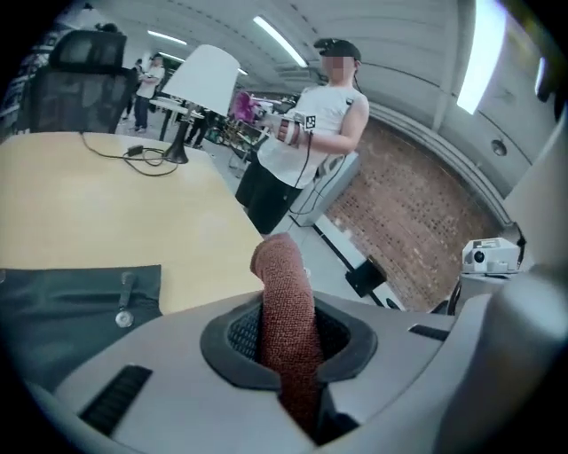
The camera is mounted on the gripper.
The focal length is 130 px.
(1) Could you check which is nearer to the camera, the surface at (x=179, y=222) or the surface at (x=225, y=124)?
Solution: surface at (x=179, y=222)
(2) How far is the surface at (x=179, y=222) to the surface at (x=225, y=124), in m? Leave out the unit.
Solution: 5.46
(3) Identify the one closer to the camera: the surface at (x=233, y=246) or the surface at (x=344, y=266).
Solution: surface at (x=233, y=246)
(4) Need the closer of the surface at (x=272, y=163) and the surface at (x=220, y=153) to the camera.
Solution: surface at (x=272, y=163)
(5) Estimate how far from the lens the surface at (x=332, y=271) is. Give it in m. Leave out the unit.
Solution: 1.93
